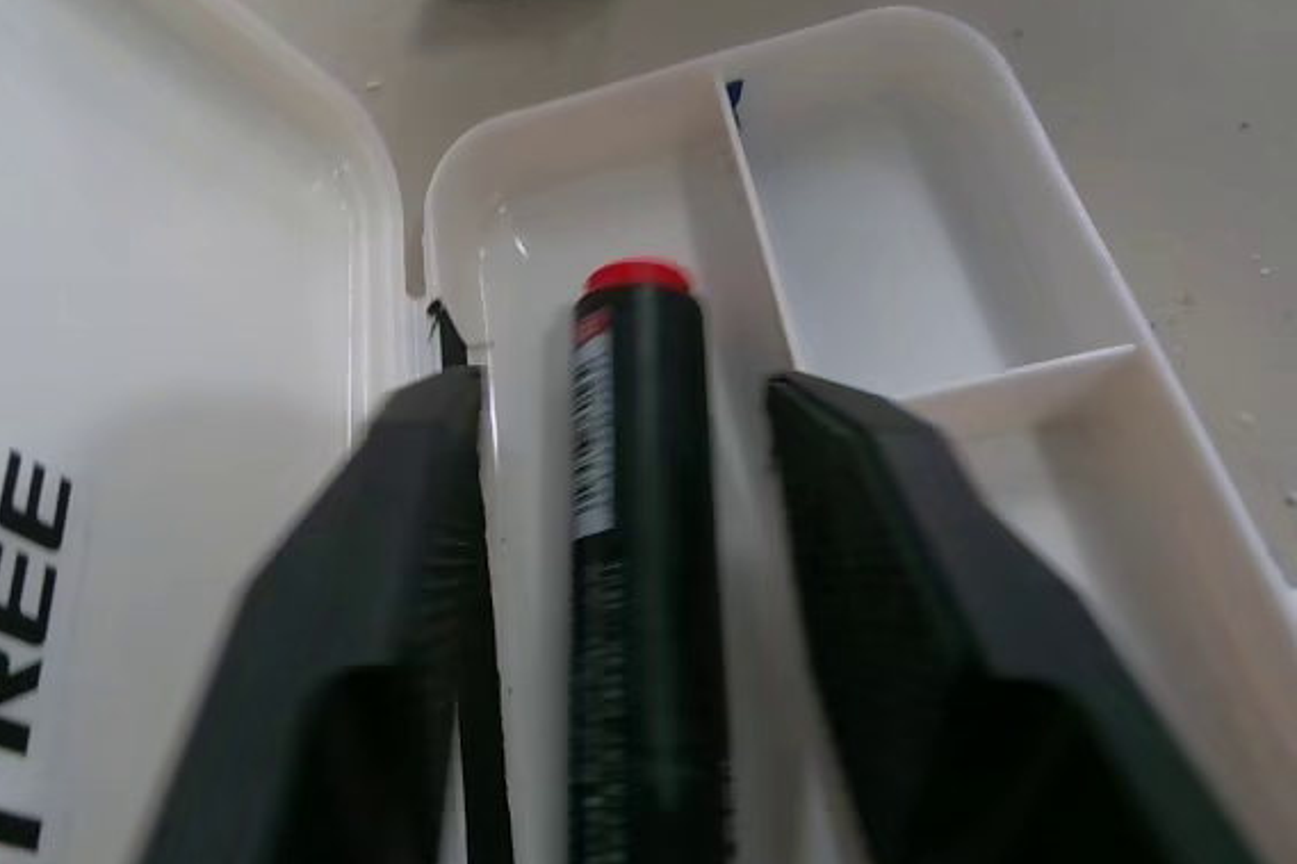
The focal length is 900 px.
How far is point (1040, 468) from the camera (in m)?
0.114
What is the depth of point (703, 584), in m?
0.111
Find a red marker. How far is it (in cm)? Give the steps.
Location: (643, 543)
Edge pixels: (570, 572), (716, 572)
Size in the image = 716 - 570 = 146 px
Real size: about 1.8 cm
Depth = focal length * real size / size in the image = 900 * 1.8 / 146 = 11.1 cm
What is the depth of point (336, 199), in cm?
15.3
